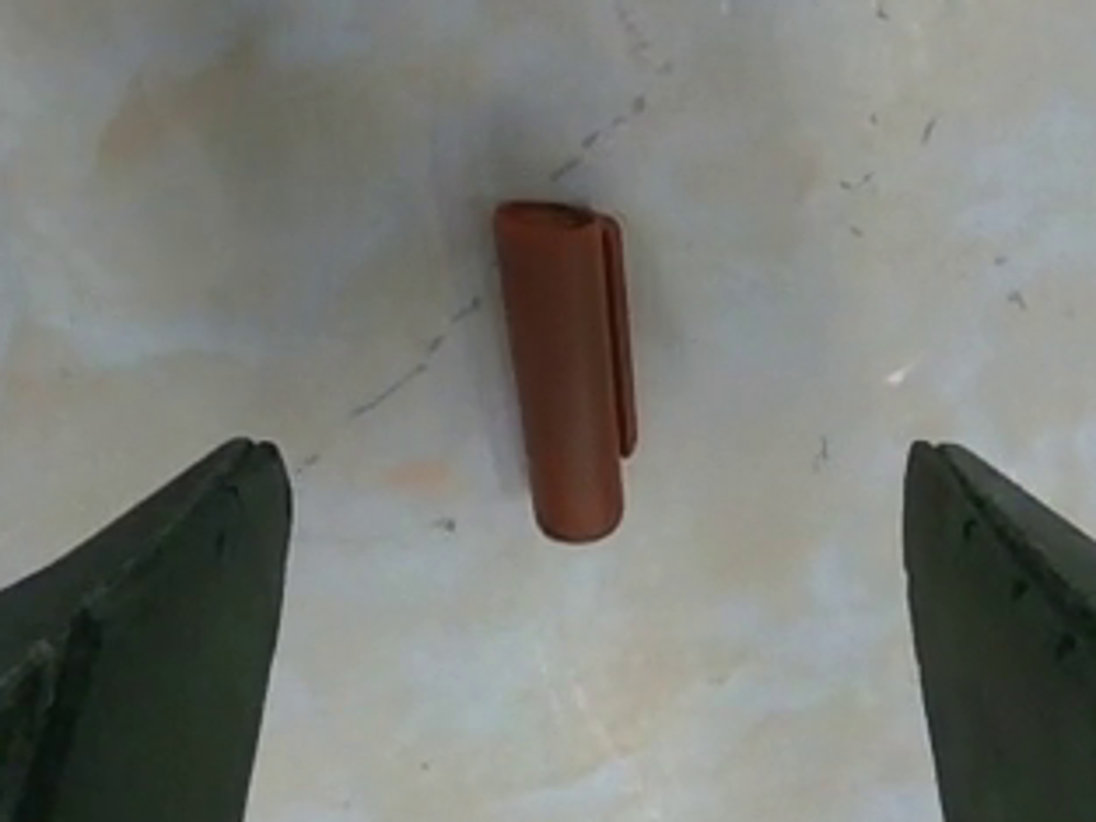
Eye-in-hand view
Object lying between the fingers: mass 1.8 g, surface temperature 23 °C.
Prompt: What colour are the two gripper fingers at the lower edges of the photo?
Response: Dark greenish grey

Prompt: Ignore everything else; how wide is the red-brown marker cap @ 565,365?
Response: About 1.3 cm, judging by the image.

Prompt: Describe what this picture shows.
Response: A reddish-brown pen or marker cap with a side clip lies on a pale, marbled surface between two dark gripper fingers.

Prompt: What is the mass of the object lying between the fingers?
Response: The object's mass is 1.8 g.

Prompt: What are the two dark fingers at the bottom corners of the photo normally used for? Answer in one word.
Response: Gripping

